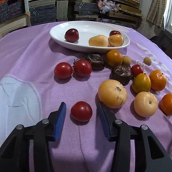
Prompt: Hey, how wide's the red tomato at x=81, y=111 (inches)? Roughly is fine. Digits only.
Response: 1

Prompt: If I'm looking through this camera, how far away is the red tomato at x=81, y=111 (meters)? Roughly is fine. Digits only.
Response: 0.10

